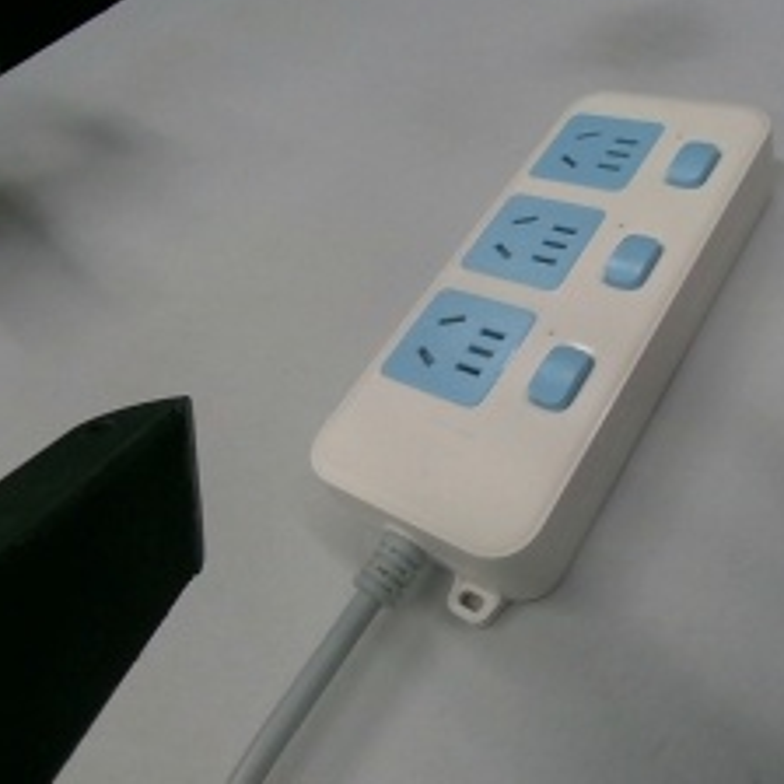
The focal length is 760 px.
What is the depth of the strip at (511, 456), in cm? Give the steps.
True span ≈ 7.5 cm
Opposite edges: (365, 371), (601, 509)
Span in pixels = √((601 − 365)² + (509 − 371)²) = 273 px
Depth = focal length × true span / span in pixels = 760 × 7.5 / 273 = 20.9 cm
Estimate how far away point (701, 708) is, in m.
0.166
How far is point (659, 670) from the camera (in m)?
0.173
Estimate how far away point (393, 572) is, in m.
0.185
